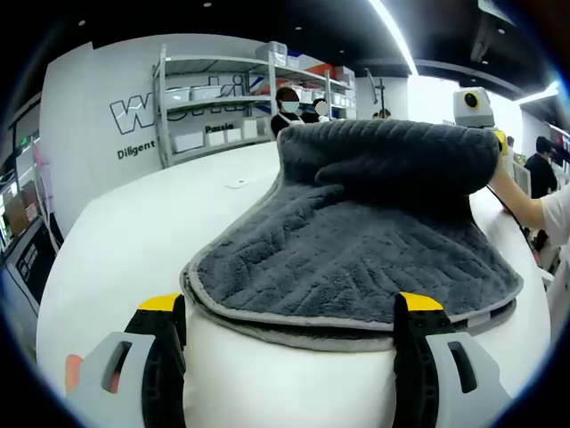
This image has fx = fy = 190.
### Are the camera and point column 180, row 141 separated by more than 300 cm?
No.

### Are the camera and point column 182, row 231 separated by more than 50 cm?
No.

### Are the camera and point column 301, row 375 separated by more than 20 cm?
No.

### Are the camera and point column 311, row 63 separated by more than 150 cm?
Yes.

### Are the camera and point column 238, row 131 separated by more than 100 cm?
Yes.

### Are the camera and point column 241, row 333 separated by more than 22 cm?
No.

